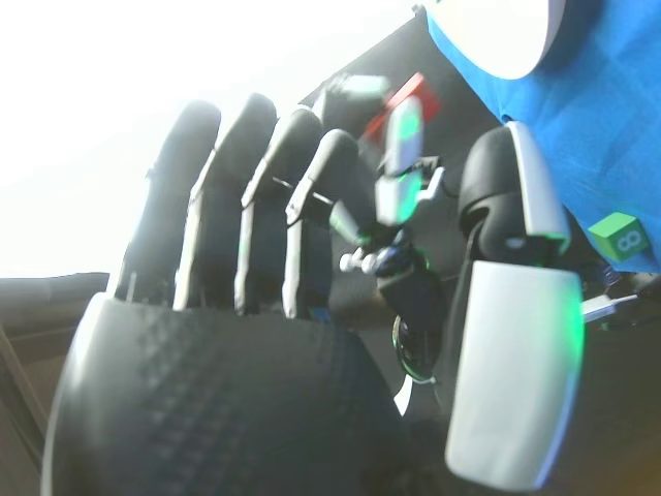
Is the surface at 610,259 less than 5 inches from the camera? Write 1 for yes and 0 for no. 0
